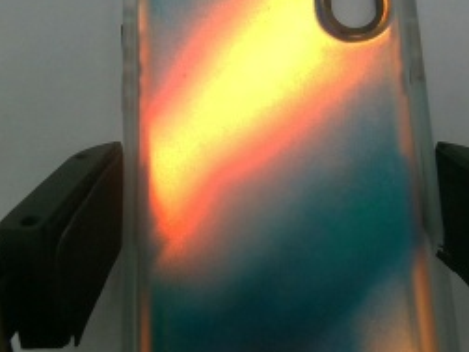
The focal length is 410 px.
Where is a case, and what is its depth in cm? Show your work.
Location: (280, 235)
Edge pixels: (125, 141), (430, 141)
Size in the image = 430 - 125 = 305 px
True size ≈ 6.7 cm
Distance = focal length × true size / size in the image = 410 × 6.7 / 305 = 9.0 cm
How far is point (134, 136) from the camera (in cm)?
8.9
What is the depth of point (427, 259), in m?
0.083
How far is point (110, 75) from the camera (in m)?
0.109
